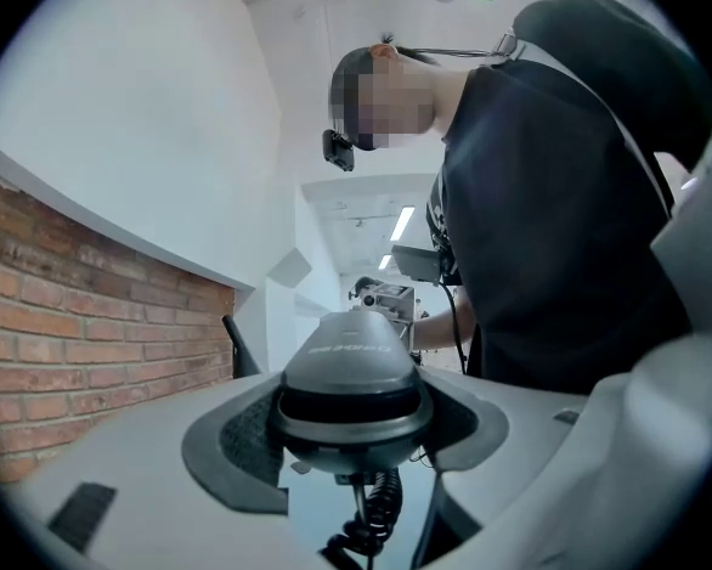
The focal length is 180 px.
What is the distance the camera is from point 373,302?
11.25 inches

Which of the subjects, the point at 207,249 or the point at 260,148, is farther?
the point at 260,148

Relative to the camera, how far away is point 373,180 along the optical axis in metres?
1.158

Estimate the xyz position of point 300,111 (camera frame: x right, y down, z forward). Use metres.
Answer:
(-0.511, -1.636, 1.264)

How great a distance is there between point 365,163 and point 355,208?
6.509 ft

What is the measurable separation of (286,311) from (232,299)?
12.89 inches

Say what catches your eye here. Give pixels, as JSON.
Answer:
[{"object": "black coiled cord", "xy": [368, 524]}]

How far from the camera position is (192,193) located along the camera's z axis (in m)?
0.415

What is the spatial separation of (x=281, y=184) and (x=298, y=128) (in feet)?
2.519

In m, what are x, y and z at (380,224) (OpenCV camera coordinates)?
(0.512, -1.237, 3.585)

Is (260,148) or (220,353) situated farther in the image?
(260,148)

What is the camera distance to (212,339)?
63.6cm

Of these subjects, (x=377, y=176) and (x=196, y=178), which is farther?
(x=377, y=176)

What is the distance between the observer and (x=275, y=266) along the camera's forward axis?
2.873 feet

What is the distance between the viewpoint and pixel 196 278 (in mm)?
577

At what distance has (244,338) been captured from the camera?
0.795 m

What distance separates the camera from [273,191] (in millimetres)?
968

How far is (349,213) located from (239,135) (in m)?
2.615
